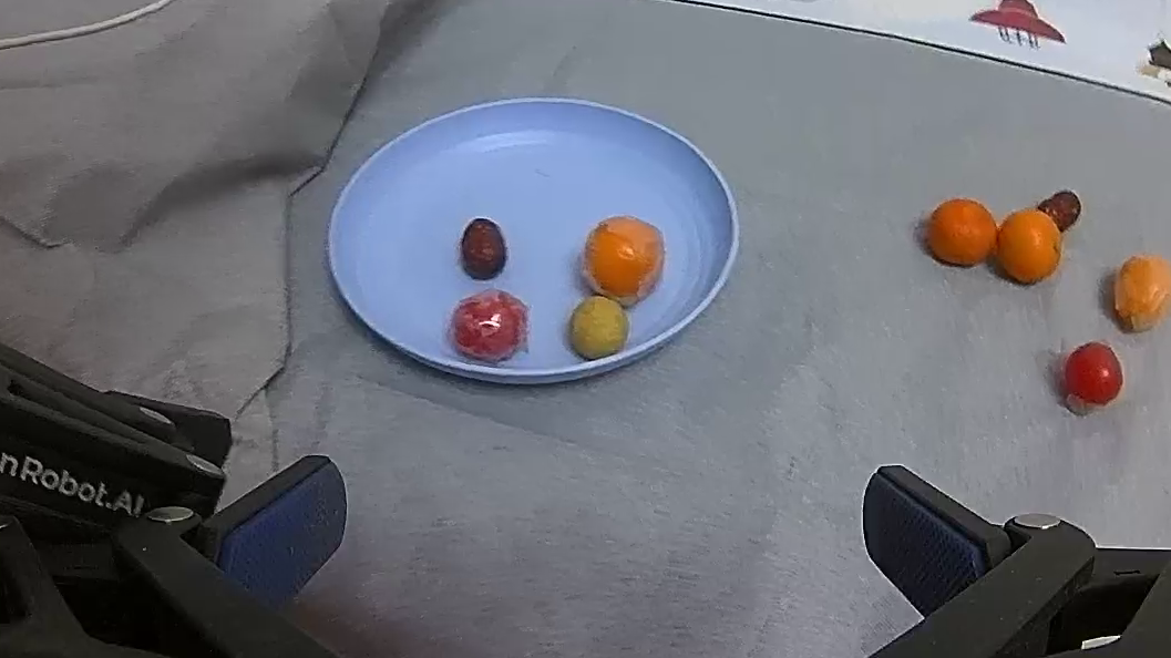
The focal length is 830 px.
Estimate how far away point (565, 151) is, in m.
0.454
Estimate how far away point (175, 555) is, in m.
0.079
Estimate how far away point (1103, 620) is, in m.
0.079
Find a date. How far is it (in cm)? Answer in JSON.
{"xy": [1064, 206], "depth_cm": 41.2}
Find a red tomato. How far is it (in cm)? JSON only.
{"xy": [1090, 372], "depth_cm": 32.4}
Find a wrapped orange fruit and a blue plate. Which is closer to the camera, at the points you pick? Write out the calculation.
Wrapped orange fruit: pixel (1144, 291), depth: about 35.7 cm
Blue plate: pixel (434, 153), depth: about 44.5 cm
Depths: 35.7 < 44.5
Closer to the camera: wrapped orange fruit
